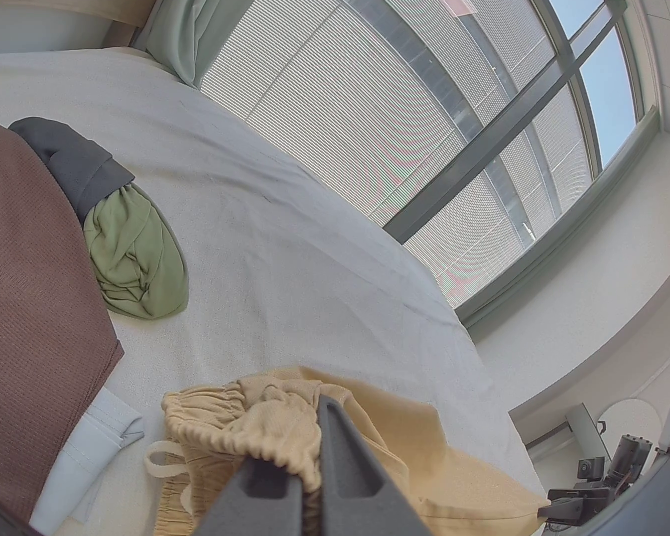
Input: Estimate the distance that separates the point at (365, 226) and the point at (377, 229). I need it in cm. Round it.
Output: 20 cm
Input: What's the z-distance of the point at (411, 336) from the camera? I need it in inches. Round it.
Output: 24 in
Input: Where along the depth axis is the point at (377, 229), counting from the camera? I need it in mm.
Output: 1285 mm
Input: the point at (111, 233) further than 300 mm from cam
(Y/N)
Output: N
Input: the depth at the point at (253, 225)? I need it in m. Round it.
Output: 0.42 m
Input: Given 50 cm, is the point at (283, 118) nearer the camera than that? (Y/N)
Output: N
